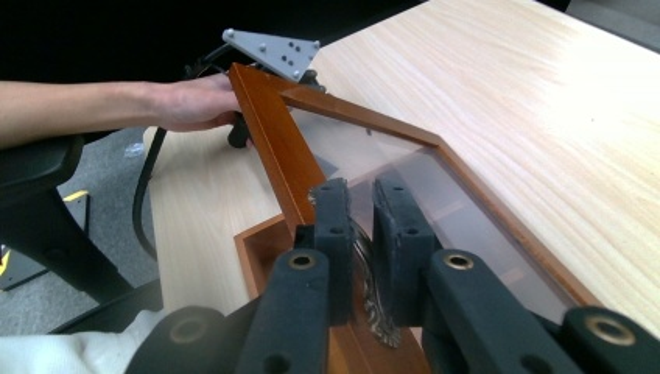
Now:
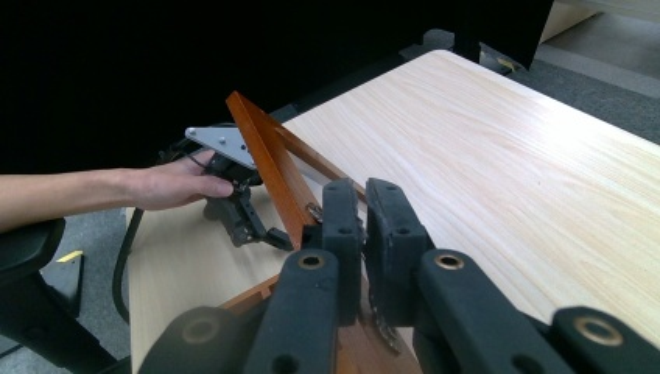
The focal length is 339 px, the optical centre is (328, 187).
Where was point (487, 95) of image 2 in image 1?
[536, 29]
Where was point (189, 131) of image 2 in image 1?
[227, 33]
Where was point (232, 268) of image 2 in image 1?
[261, 195]
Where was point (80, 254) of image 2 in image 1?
[85, 194]
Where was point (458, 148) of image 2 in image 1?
[503, 83]
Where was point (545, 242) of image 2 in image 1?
[599, 178]
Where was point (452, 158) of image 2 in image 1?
[496, 92]
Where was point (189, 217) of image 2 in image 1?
[211, 144]
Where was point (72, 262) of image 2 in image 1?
[78, 201]
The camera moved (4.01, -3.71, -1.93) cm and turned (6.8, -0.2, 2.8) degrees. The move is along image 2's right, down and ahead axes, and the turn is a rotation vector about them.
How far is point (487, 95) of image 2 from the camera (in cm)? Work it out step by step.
Match in image 1: (536, 29)
Lens distortion: small
Without the rotation = (536, 29) rotated by (-6.8, 0.2, -2.8) degrees = (521, 66)
Parallax in x = 521 − 487 = 34 px
Pixels from centre = 521 − 328 = 193 px
Depth = (focal length × move right − pixels from centre × move ahead) / parallax = (339 × 4.01 − 193 × (-1.93)) / 34 = (1359.39 − (-372.49)) / 34 = 1731.88 / 34 = 50.9 cm
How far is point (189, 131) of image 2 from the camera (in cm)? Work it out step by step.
Match in image 1: (227, 33)
Lens distortion: small
Without the rotation = (227, 33) rotated by (-6.8, 0.2, -2.8) degrees = (227, 84)
Parallax in y = 84 − 131 = -47 px
Pixels from centre = 84 − 187 = -103 px
Depth = (focal length × move down − pixels from centre × move ahead) / parallax = (339 × (-3.71) − (-103) × (-1.93)) / (-47) = (-1257.69 − 198.79) / (-47) = -1456.48 / (-47) = 31.0 cm
